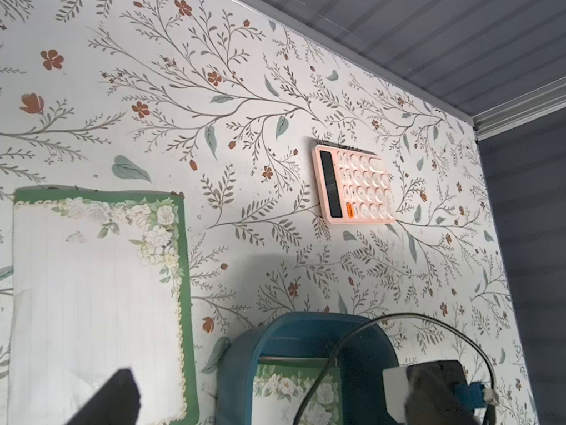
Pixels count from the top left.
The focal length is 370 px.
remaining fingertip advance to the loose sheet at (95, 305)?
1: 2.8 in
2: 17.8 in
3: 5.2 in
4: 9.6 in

3: 5.2 in

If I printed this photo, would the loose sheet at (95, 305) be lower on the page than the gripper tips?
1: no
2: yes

1: no

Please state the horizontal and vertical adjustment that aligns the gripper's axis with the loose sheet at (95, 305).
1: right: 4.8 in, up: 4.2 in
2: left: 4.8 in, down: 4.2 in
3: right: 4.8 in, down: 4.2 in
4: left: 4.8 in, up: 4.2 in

2: left: 4.8 in, down: 4.2 in

